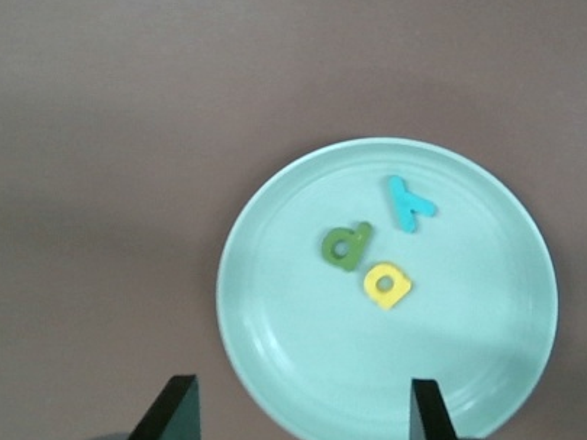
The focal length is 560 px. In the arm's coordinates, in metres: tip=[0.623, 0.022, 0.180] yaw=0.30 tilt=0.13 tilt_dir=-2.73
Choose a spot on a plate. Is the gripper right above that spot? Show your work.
Plate: at (326, 345)
Where the gripper would land: (363, 259)
Gap right in the picture ≈ -0.025 m
Gap up in the picture ≈ -0.059 m
Picture right, in the arm's axes = (cos(yaw), sin(yaw)) = (cos(0.30), sin(0.30)) = (0.955, 0.296)
Picture up, in the arm's axes = (-sin(yaw), cos(yaw)) = (-0.296, 0.955)
Move = gap right * picture right + gap up * picture up = -0.025 * (0.955, 0.296) + (-0.059) * (-0.296, 0.955) = (-0.006, -0.064) m
Goal = tip + move = (0.623, 0.022) + (-0.006, -0.064) = (0.617, -0.042) m
Distance to move = sqrt((-0.006)^2 + (-0.064)^2) = 0.064 m
Lined up (within 0.02 m)? 0.064 >= 0.02, so no
